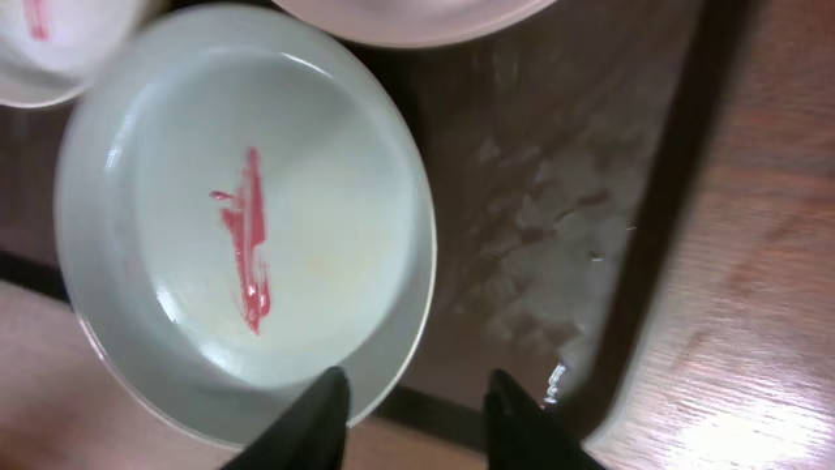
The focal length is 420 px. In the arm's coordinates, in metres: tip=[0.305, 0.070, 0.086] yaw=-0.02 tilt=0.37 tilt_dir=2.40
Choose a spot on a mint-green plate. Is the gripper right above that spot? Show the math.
Mint-green plate: at (248, 223)
Going straight down, the gripper lands at: (474, 276)
Offset right in the image: about -0.106 m
Offset up in the image: about 0.019 m
Image right, in the arm's axes = (cos(yaw), sin(yaw)) = (cos(-0.02), sin(-0.02)) = (1.000, -0.020)
Image up, in the arm's axes = (-sin(yaw), cos(yaw)) = (0.020, 1.000)
Move = offset right * image right + offset up * image up = -0.106 * (1.000, -0.020) + 0.019 * (0.020, 1.000) = (-0.106, 0.021) m
Goal = tip + move = (0.305, 0.070) + (-0.106, 0.021) = (0.199, 0.091) m
Length of the move = sqrt((-0.106)^2 + 0.021^2) = 0.108 m
Lined up (within 0.02 m)? 0.108 >= 0.02, so no
